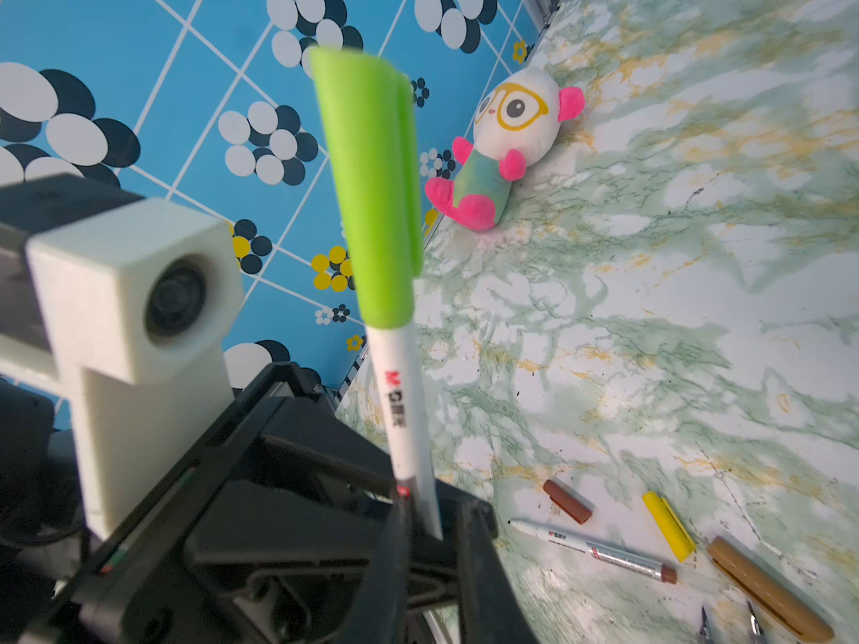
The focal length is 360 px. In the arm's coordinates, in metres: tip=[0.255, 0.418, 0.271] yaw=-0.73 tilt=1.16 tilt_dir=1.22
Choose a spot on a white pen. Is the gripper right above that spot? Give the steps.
White pen: pixel (647, 566)
Going straight down, the gripper lands at: (433, 518)
Offset right in the image: about -0.010 m (measured in the arm's xy plane; from this camera angle, the point appears right of the landing spot)
Offset up in the image: about -0.020 m
Image right, in the arm's axes = (cos(yaw), sin(yaw)) = (cos(-0.73), sin(-0.73)) = (0.745, -0.667)
Image up, in the arm's axes = (-sin(yaw), cos(yaw)) = (0.667, 0.745)
Move = offset right * image right + offset up * image up = -0.010 * (0.745, -0.667) + (-0.020) * (0.667, 0.745) = (-0.021, -0.008) m
Target = tip + move = (0.255, 0.418) + (-0.021, -0.008) = (0.234, 0.410) m
Distance to move = sqrt((-0.021)^2 + (-0.008)^2) = 0.022 m
Lined up (within 0.02 m)? 0.022 >= 0.02, so no
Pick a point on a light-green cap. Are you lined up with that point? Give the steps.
Light-green cap: pixel (365, 95)
Going straight down, the gripper lands at: (433, 518)
Offset right in the image: about 0.044 m (measured in the arm's xy plane; from this camera angle, the point appears left of the landing spot)
Offset up in the image: about 0.045 m
Image right, in the arm's axes = (cos(yaw), sin(yaw)) = (cos(-0.73), sin(-0.73)) = (0.745, -0.667)
Image up, in the arm's axes = (-sin(yaw), cos(yaw)) = (0.667, 0.745)
Move = offset right * image right + offset up * image up = 0.044 * (0.745, -0.667) + 0.045 * (0.667, 0.745) = (0.063, 0.004) m
Target = tip + move = (0.255, 0.418) + (0.063, 0.004) = (0.318, 0.422) m
Distance to move = sqrt(0.063^2 + 0.004^2) = 0.063 m
Lined up (within 0.02 m)? 0.063 >= 0.02, so no
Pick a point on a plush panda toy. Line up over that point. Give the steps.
Plush panda toy: pixel (522, 110)
Going straight down, the gripper lands at: (433, 518)
Offset right in the image: about -0.002 m
Offset up in the image: about 0.395 m
Image right, in the arm's axes = (cos(yaw), sin(yaw)) = (cos(-0.73), sin(-0.73)) = (0.745, -0.667)
Image up, in the arm's axes = (-sin(yaw), cos(yaw)) = (0.667, 0.745)
Move = offset right * image right + offset up * image up = -0.002 * (0.745, -0.667) + 0.395 * (0.667, 0.745) = (0.262, 0.296) m
Target = tip + move = (0.255, 0.418) + (0.262, 0.296) = (0.517, 0.714) m
Distance to move = sqrt(0.262^2 + 0.296^2) = 0.395 m
Already lined up (within 0.02 m)? 0.395 >= 0.02, so no
